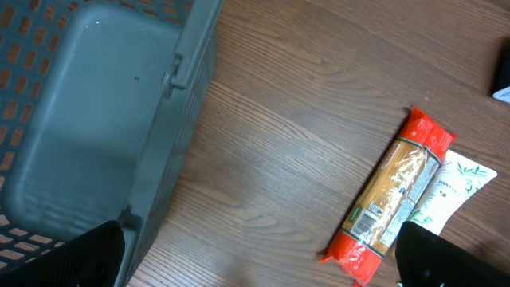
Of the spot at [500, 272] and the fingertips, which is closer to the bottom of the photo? The spot at [500, 272] is nearer the bottom of the photo than the fingertips.
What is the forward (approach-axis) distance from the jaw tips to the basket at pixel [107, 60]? Close to 36.2 cm.
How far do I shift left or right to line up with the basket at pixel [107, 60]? Maybe 24.2 cm to the left.
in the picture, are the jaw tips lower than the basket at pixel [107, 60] Yes.
